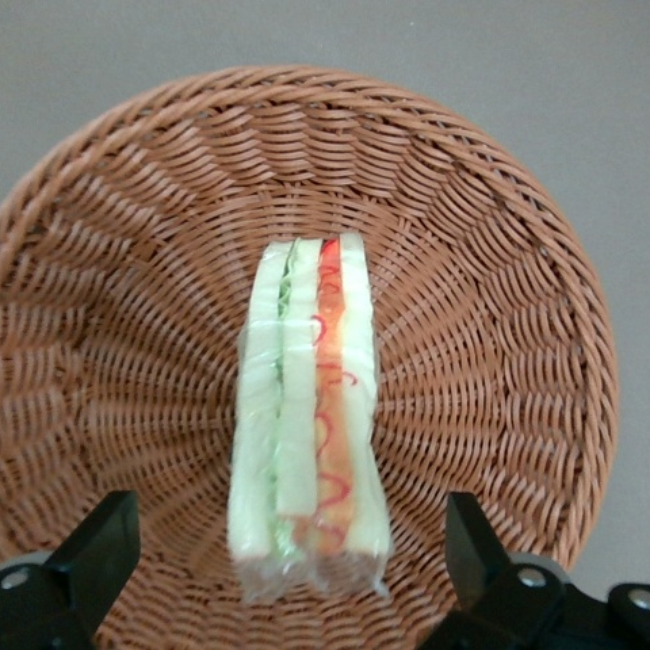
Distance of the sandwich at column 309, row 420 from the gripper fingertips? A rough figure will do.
About 1 inch
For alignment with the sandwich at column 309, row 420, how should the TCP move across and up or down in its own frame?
Right by 0.1 inches, up by 0.9 inches
